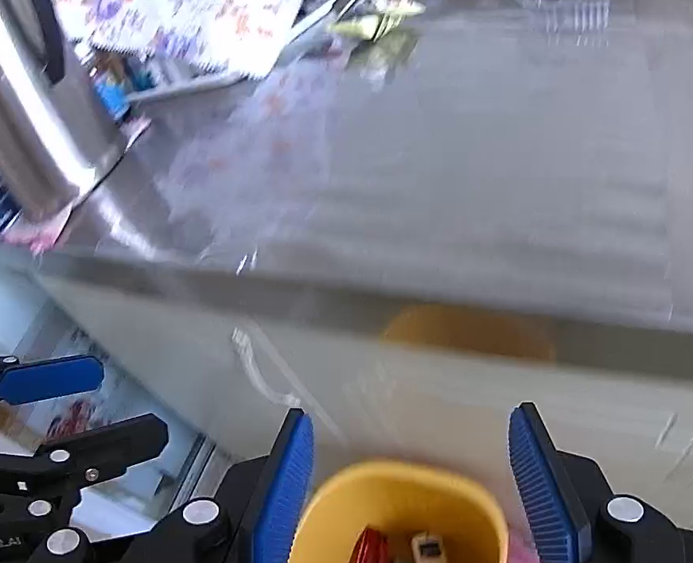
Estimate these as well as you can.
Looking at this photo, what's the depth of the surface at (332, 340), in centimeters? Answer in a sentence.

In this image, the depth of the surface at (332, 340) is roughly 34.7 centimeters.

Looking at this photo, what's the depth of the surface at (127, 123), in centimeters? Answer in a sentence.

In this image, the depth of the surface at (127, 123) is roughly 55.4 centimeters.

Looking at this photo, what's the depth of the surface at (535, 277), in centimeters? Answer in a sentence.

In this image, the depth of the surface at (535, 277) is roughly 21.6 centimeters.

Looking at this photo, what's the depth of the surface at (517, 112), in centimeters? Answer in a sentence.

In this image, the depth of the surface at (517, 112) is roughly 30.9 centimeters.

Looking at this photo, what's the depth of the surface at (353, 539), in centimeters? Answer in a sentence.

In this image, the depth of the surface at (353, 539) is roughly 54.7 centimeters.

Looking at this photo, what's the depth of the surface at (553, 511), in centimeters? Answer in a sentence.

In this image, the depth of the surface at (553, 511) is roughly 7.6 centimeters.

